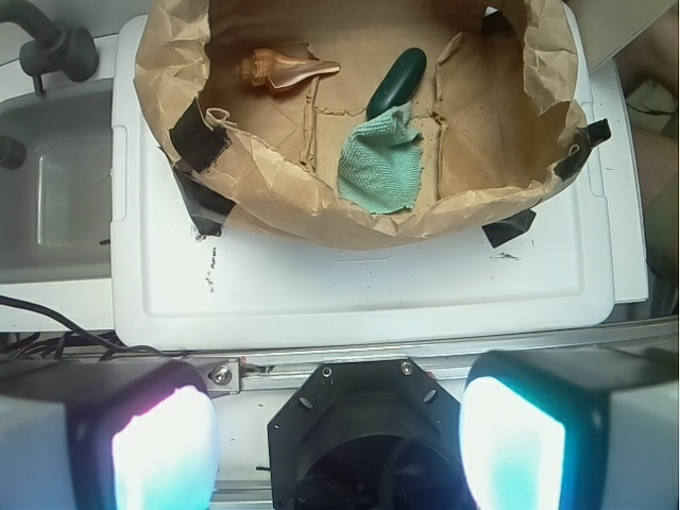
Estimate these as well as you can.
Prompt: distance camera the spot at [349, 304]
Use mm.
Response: approx. 276 mm

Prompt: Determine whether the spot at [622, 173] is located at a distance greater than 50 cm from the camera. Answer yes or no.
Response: no

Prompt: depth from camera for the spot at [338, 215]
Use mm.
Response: approx. 154 mm

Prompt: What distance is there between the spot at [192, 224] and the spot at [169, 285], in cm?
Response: approx. 5.2 cm

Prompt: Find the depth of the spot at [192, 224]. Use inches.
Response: approx. 11.1 in

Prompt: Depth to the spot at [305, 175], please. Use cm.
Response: approx. 15.7 cm

